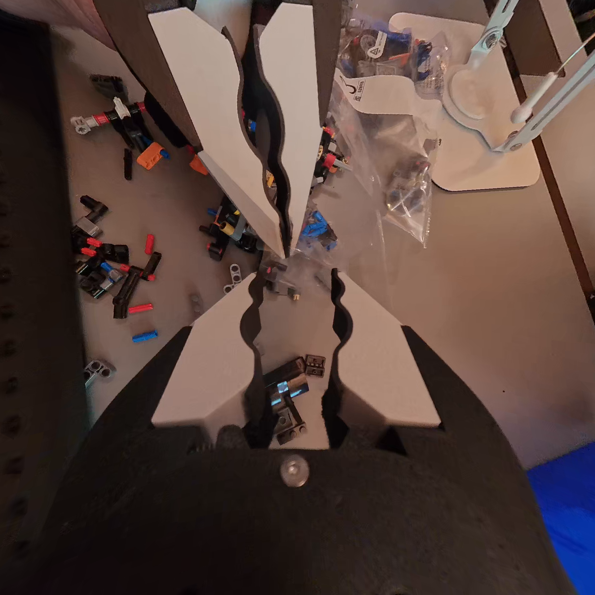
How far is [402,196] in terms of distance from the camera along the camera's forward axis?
21.1 centimetres

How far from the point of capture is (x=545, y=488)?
0.691 feet

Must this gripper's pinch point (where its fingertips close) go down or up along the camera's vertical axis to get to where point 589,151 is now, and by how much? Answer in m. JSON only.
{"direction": "up", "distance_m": 0.186}

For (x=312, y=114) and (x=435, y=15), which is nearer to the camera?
(x=312, y=114)

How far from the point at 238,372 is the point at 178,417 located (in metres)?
0.019

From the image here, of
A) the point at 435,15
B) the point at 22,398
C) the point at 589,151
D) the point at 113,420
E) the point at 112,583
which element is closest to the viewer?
the point at 112,583

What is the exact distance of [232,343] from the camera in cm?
8.4

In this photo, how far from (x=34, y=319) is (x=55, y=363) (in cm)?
3.0

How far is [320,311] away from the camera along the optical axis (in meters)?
0.220

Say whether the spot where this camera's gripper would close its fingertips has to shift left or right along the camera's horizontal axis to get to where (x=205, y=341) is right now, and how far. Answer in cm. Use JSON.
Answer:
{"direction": "left", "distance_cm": 3.2}

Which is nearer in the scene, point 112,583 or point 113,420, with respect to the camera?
point 112,583

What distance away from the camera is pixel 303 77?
108 mm

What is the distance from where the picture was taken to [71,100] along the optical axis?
19.8cm

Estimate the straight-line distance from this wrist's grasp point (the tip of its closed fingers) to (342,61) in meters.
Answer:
0.241

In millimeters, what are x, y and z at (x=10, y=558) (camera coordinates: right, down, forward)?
(-152, 138, 132)

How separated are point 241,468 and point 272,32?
146 millimetres

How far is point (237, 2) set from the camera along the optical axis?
10.2 cm

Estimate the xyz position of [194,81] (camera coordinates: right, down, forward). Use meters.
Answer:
(-0.039, -0.082, 0.094)

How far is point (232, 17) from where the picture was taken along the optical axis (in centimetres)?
10.4

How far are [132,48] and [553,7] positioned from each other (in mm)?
643

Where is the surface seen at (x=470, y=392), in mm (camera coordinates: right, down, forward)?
(48, 26, 69)

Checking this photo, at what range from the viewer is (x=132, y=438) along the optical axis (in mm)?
58

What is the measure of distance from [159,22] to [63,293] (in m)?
0.162

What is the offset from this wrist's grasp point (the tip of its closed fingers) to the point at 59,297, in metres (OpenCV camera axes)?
(-0.155, 0.015, 0.010)

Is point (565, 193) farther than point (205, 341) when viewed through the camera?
Yes

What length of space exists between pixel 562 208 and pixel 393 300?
0.277m

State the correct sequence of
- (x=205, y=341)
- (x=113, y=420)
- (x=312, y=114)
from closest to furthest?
(x=113, y=420), (x=205, y=341), (x=312, y=114)
